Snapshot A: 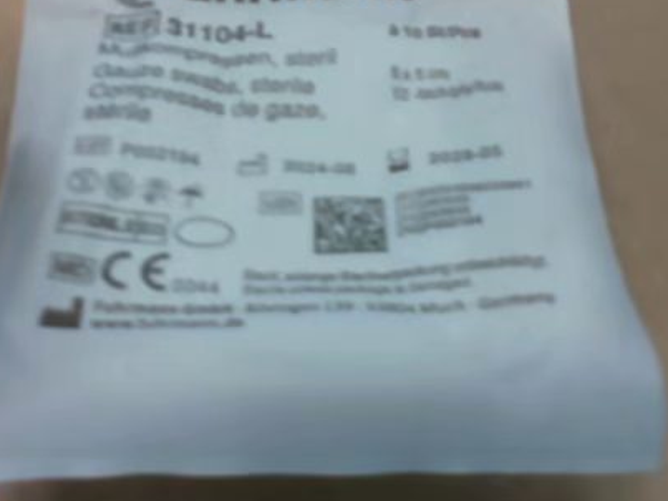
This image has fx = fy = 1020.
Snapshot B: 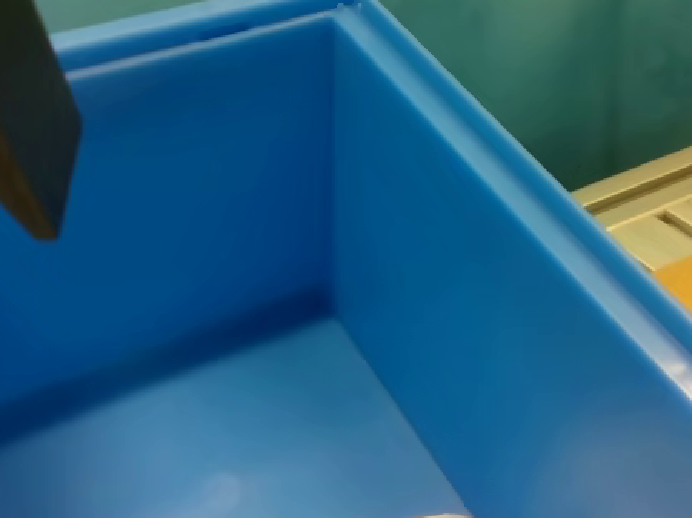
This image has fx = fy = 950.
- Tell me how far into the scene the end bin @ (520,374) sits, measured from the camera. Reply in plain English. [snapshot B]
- Roughly 9.4 in from the viewpoint.
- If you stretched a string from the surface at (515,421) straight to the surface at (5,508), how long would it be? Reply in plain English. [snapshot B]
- Around 6.4 in.
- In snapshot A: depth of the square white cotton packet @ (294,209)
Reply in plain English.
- Its depth is about 4.5 in.
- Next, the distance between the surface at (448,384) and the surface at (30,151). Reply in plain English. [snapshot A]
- Roughly 2.2 in.
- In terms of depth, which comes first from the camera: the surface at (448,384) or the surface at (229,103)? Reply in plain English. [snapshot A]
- The surface at (448,384) is the nearer one.
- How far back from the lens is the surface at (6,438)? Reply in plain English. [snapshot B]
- 12.4 in or so.
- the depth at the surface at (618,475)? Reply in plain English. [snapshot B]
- Around 8.4 in.
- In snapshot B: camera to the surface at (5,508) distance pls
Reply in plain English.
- The depth is 11.8 in.
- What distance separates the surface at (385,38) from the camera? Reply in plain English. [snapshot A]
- I'd estimate 5.0 in.
